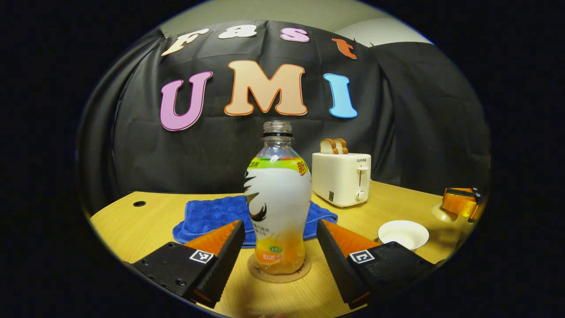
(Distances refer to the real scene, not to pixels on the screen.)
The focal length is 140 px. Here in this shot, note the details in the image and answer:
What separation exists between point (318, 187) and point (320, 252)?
30.8 centimetres

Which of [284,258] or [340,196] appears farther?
[340,196]

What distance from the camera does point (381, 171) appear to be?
2.498ft

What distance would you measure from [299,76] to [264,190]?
0.695 metres

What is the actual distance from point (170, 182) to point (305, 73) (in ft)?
2.883

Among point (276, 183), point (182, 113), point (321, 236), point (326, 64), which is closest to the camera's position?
point (276, 183)

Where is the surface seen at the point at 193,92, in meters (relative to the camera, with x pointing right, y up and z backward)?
(-0.408, 0.354, -0.463)

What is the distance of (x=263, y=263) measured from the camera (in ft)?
0.394

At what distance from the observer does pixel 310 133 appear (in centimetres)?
64.1

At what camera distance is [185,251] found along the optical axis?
0.187 feet

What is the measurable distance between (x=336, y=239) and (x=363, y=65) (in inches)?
44.76

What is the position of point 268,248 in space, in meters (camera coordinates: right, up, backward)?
(-0.016, -0.098, -0.115)

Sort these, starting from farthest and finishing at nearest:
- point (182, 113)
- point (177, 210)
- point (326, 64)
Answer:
point (326, 64) → point (182, 113) → point (177, 210)

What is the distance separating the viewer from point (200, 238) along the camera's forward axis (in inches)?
3.49

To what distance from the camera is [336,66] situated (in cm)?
61.7

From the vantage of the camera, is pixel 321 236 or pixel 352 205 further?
pixel 352 205

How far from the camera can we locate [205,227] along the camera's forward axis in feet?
0.691

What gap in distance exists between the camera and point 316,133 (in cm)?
64.9

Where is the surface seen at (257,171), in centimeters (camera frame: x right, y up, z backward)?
(-2.0, -0.8, -10.4)

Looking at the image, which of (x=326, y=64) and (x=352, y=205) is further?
(x=326, y=64)

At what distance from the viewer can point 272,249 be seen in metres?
0.114

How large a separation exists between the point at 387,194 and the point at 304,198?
1.666 ft

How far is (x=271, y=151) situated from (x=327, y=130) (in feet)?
2.013
